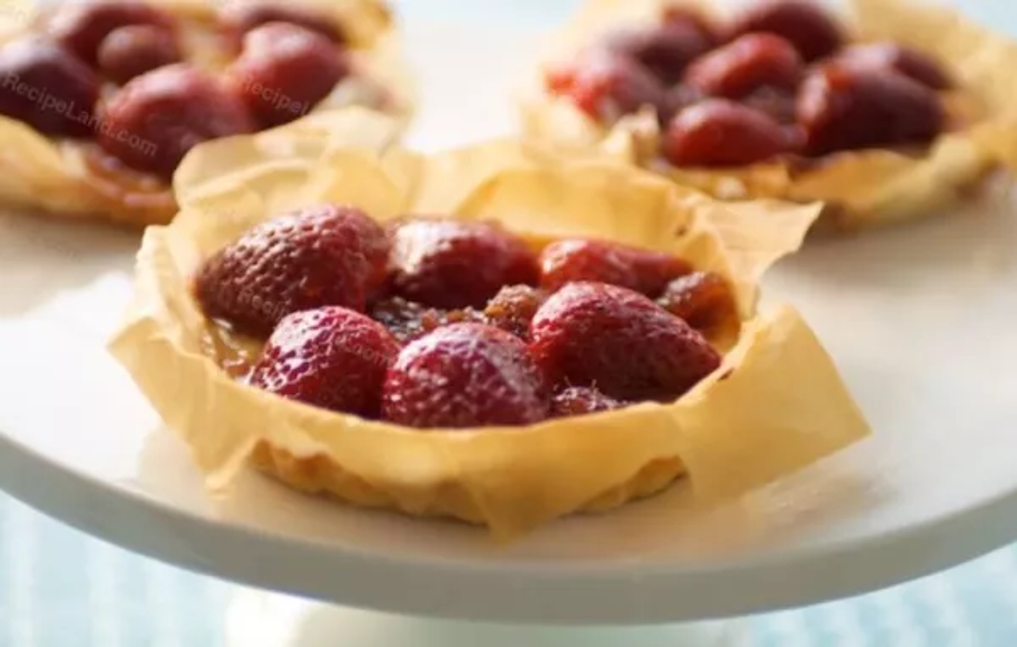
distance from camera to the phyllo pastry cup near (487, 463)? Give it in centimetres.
It's about 42 centimetres away.
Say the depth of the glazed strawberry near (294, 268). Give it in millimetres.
Depth: 474 millimetres.
